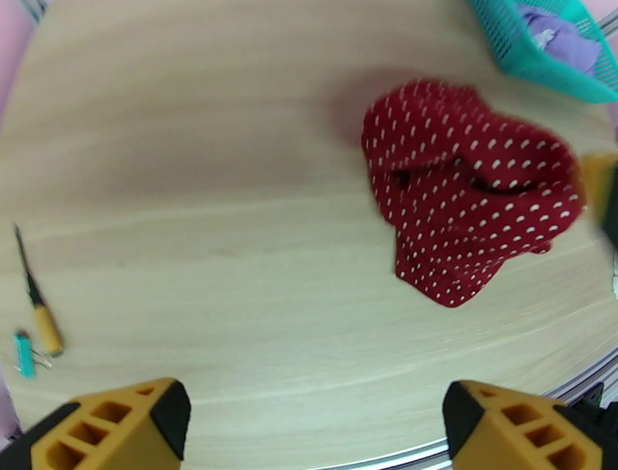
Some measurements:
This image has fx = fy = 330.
Euclidean distance to the small screwdriver near (48, 330) from fingertips: 31.5 cm
the cloth near (475, 186) horizontal side vs hand: Right
gripper move to the basket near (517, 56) (L/R, U/D, F/B): 25.9 cm to the right; 16.1 cm up; 30.5 cm forward
gripper-frame up/down to the cloth near (475, 186): 2.9 cm up
tool tip to the cloth near (475, 186) along axis: 12.8 cm
